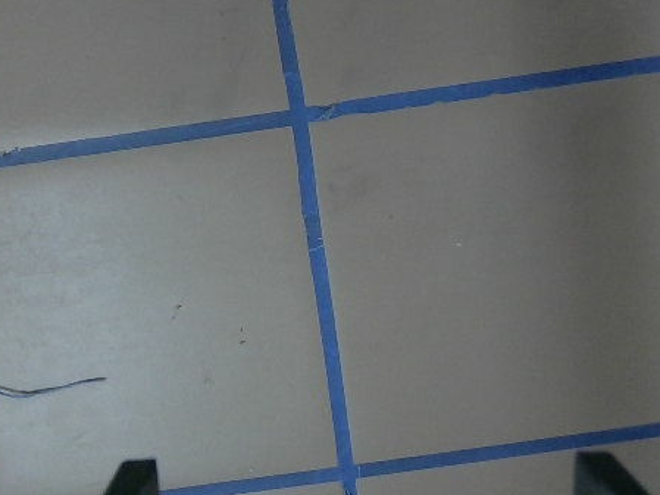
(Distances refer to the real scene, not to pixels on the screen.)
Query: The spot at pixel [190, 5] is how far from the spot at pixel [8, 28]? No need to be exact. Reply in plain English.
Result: The 3D distance between the spot at pixel [8, 28] and the spot at pixel [190, 5] comes to 11 centimeters.
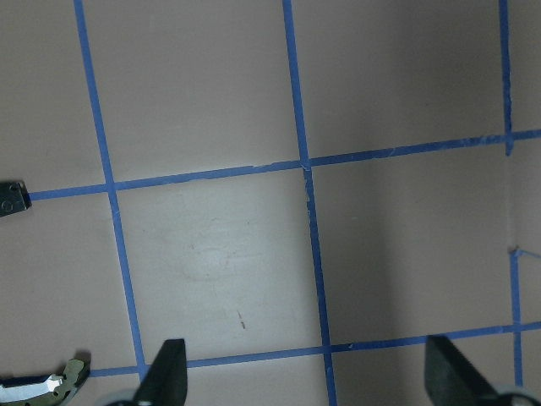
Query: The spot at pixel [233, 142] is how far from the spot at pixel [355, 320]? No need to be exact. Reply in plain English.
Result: The 3D distance between the spot at pixel [355, 320] and the spot at pixel [233, 142] comes to 27 centimeters.
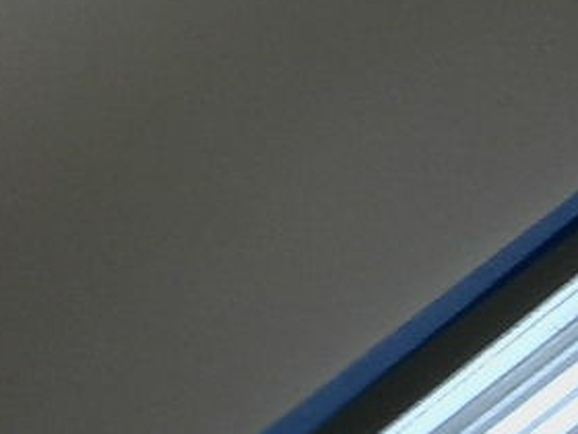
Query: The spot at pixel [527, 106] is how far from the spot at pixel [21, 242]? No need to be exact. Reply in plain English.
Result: The 3D distance between the spot at pixel [21, 242] and the spot at pixel [527, 106] comes to 16 centimeters.
